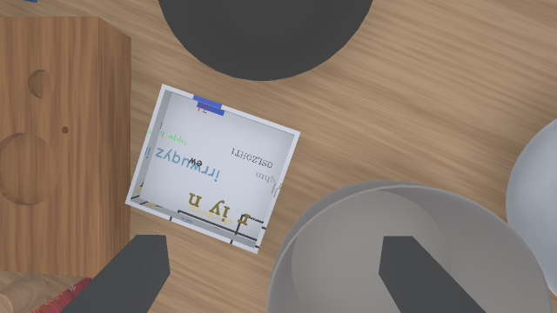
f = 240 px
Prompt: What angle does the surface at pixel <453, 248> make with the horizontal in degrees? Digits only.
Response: 61

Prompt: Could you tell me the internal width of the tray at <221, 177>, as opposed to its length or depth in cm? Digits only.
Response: 9

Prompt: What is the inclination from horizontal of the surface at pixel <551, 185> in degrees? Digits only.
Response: 73

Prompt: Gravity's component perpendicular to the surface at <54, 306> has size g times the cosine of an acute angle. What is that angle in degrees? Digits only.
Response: 90

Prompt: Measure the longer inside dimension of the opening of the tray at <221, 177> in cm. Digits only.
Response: 10

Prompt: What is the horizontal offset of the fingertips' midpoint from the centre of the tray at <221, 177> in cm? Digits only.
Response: 6

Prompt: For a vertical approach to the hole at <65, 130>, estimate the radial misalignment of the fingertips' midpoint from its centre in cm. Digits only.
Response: 16

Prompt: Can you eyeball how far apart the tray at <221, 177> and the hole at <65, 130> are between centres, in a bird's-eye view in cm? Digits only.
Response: 10

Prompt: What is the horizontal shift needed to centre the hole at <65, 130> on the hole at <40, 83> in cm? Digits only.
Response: 4

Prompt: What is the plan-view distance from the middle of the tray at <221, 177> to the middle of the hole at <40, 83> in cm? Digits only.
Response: 13

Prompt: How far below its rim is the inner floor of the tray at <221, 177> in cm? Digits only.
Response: 1

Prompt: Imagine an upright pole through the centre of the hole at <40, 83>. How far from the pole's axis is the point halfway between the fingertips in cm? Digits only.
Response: 19

